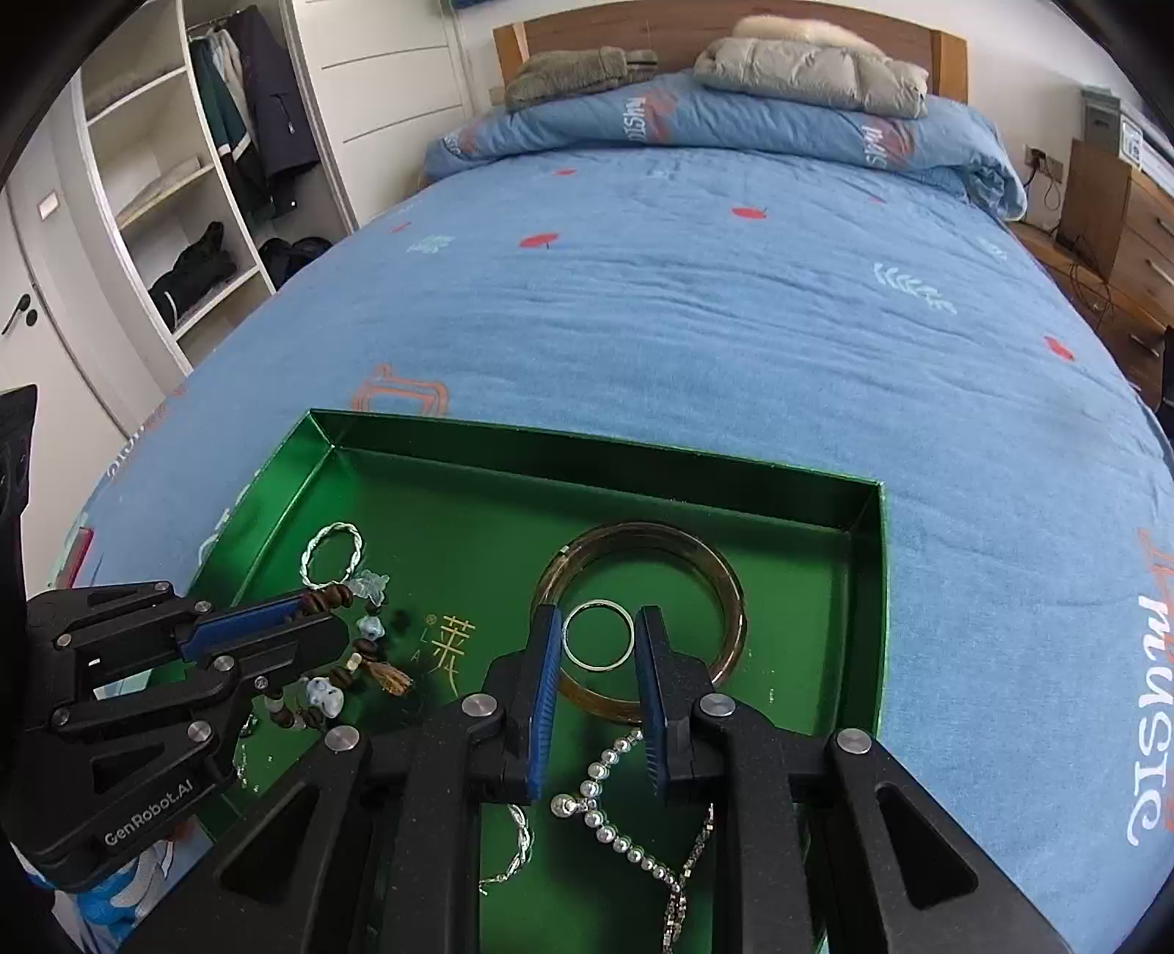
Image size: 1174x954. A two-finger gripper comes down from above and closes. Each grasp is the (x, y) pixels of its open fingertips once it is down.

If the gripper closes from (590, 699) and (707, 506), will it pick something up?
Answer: No

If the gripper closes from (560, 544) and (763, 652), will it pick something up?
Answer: Yes

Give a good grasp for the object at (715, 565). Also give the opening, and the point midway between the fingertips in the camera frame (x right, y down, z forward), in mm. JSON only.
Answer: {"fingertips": [[553, 548], [767, 634]], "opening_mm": 90, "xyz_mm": [21, 33, 165]}

